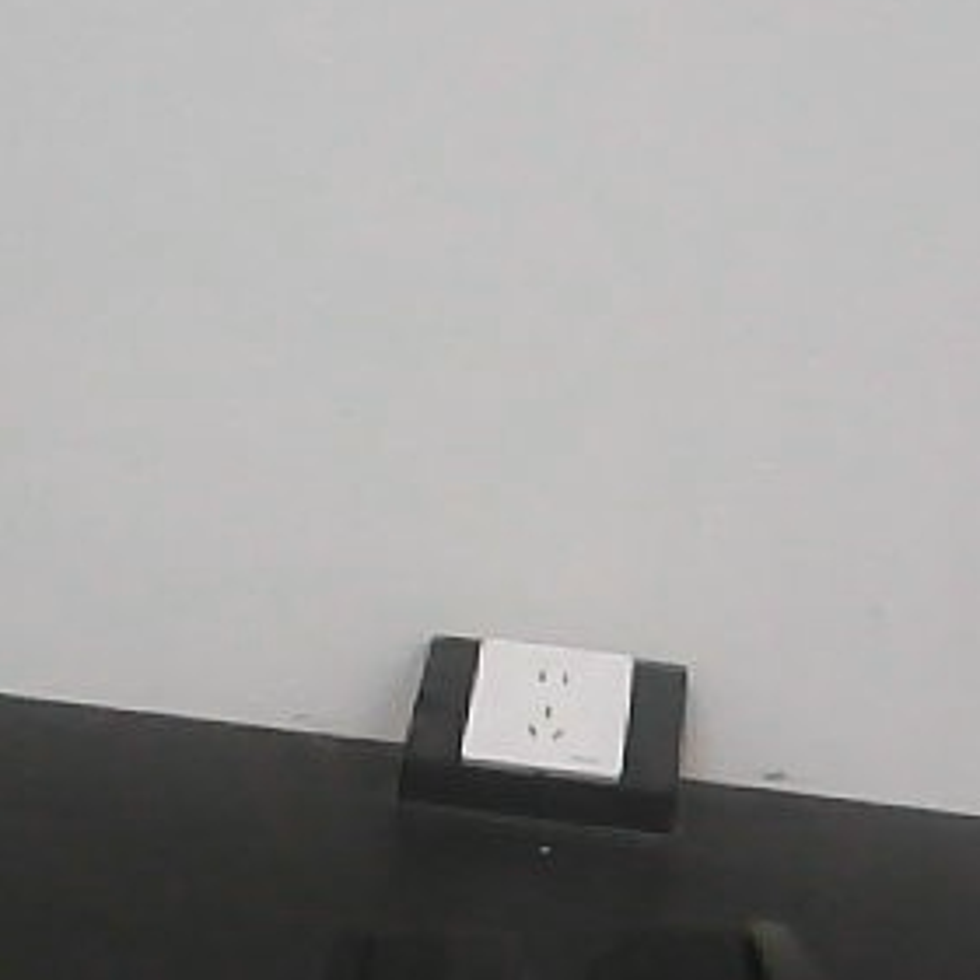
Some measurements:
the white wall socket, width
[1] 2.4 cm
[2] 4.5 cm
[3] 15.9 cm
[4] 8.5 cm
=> [4] 8.5 cm
